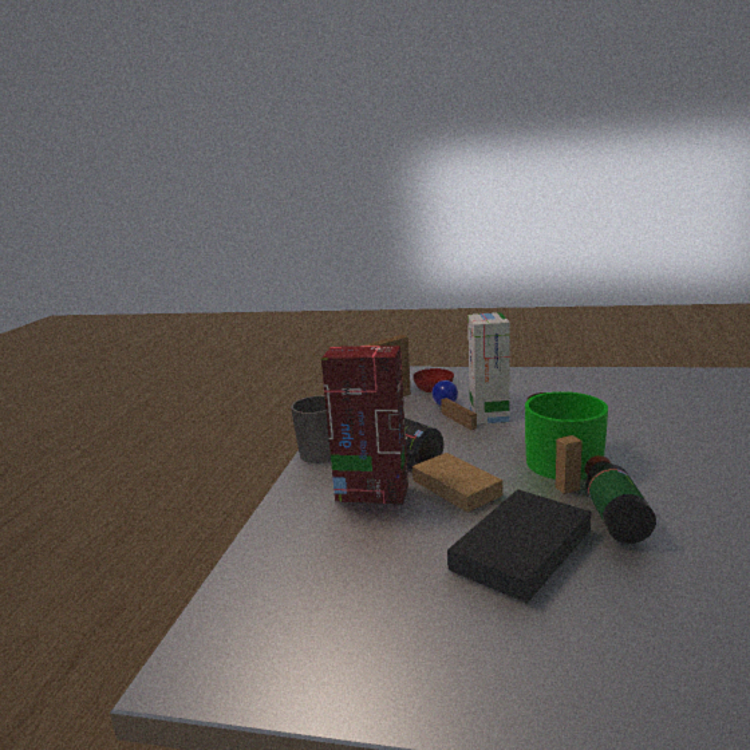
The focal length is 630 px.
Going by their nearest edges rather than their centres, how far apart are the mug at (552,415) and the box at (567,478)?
0.005 m.

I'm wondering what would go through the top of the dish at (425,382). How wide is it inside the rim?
0.065 m.

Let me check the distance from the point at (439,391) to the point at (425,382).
0.068 m.

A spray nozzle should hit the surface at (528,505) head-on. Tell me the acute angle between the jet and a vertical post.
0 deg.

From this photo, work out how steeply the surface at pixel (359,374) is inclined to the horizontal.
90 deg.

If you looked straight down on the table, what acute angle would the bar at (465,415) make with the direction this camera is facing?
26 deg.

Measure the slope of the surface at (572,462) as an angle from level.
90 deg.

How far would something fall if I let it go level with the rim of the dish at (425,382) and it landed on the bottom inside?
0.017 m.

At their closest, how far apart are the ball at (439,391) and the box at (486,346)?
0.022 m.

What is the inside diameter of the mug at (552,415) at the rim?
0.086 m.

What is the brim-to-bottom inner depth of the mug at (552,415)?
0.068 m.

